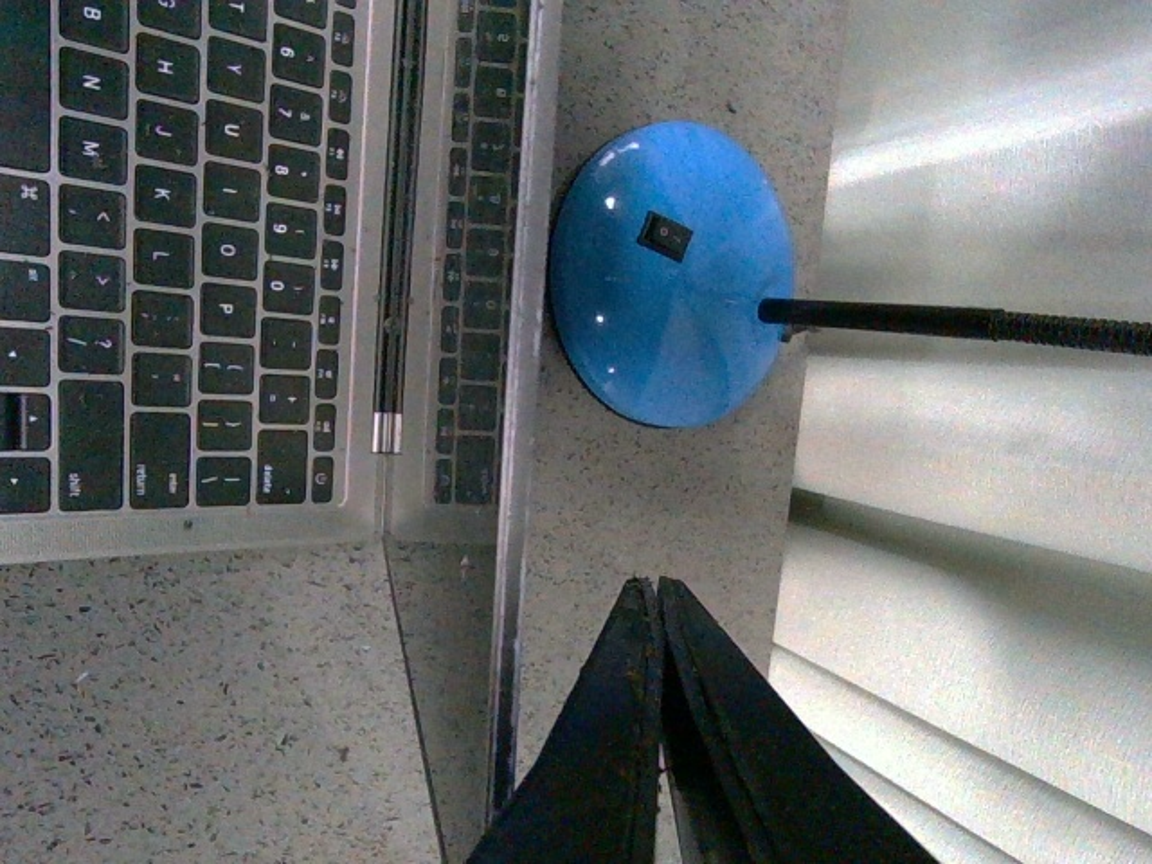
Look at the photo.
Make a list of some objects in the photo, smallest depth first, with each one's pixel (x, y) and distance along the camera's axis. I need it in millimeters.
silver laptop: [258, 256], 236 mm
black rod: [992, 319], 244 mm
blue round lid: [666, 247], 295 mm
white plastic panel: [1007, 688], 296 mm
white plastic panel: [987, 152], 313 mm

